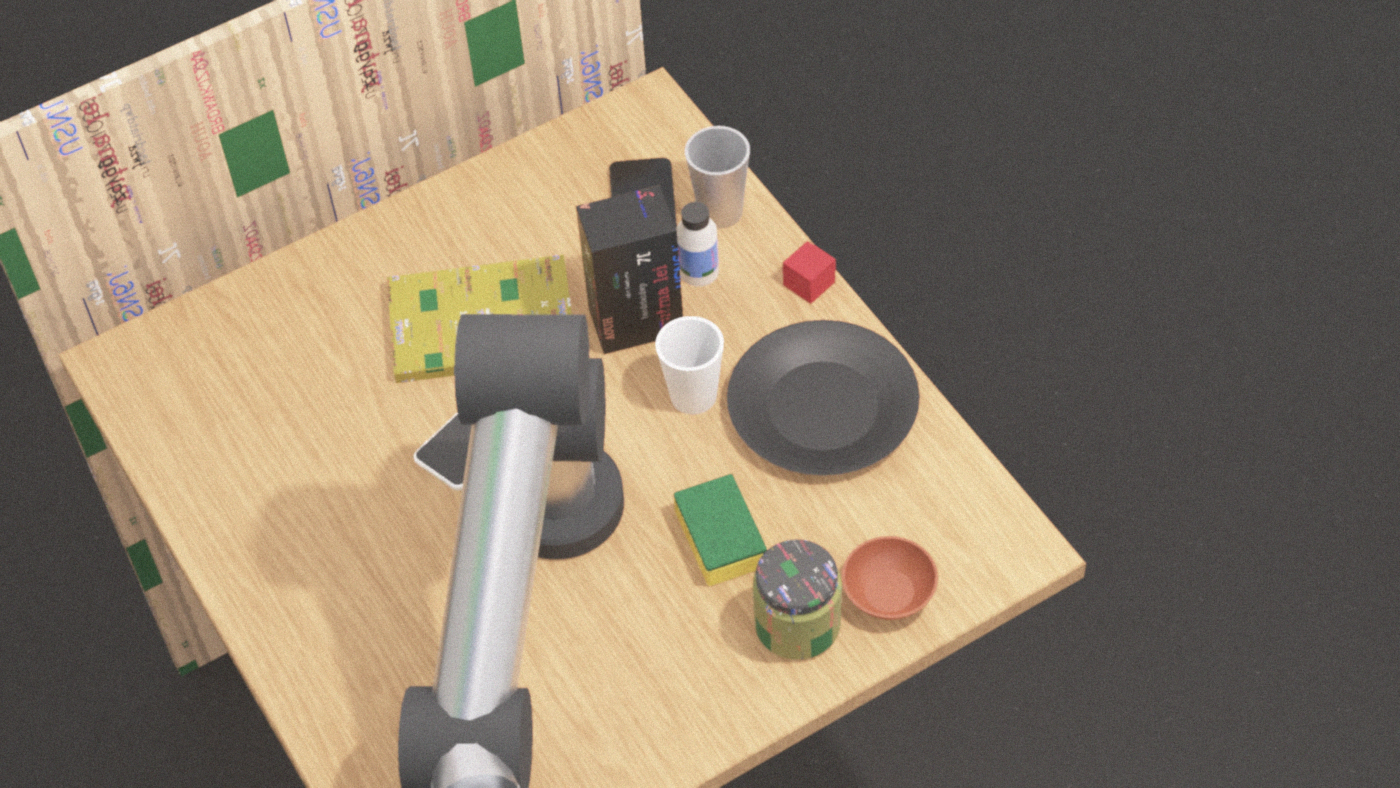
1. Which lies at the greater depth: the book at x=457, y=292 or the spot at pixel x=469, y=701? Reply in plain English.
The book at x=457, y=292 is more distant.
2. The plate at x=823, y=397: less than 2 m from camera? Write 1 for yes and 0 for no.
0
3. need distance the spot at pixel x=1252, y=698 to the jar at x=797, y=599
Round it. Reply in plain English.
~1.1 m
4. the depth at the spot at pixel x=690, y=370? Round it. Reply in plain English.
The depth is 2.5 m.
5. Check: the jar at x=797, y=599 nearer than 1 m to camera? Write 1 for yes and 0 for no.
0
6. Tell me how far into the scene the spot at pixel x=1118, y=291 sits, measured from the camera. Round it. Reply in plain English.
It's about 3.6 m away.
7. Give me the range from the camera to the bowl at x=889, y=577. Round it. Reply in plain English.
Close to 2.4 m.
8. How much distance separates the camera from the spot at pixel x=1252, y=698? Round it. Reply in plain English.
3.2 m from the camera.
